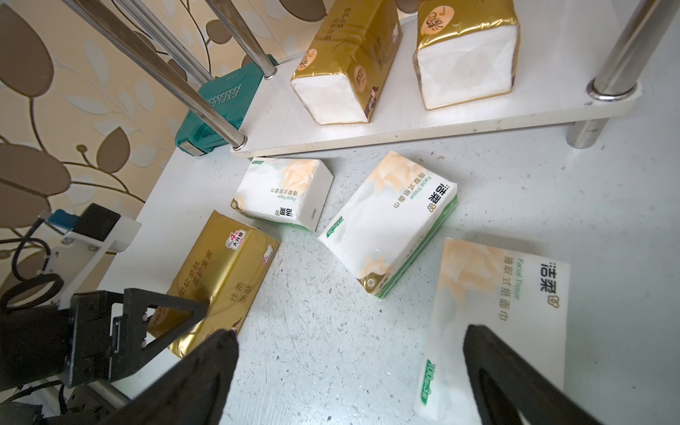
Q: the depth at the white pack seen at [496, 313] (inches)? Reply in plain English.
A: By my estimate, the white pack seen at [496, 313] is 7.2 inches from the camera.
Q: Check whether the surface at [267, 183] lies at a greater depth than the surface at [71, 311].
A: yes
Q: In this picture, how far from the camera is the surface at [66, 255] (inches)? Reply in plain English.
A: The distance from the camera to the surface at [66, 255] is 8.8 inches.
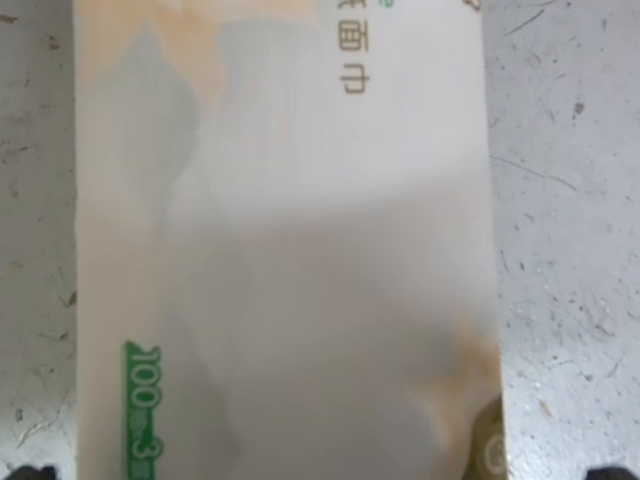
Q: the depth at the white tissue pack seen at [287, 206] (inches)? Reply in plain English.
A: By my estimate, the white tissue pack seen at [287, 206] is 4.2 inches from the camera.
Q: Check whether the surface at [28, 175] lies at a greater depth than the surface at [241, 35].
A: yes
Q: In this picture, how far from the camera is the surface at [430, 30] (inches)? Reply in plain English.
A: The distance from the camera to the surface at [430, 30] is 4.3 inches.
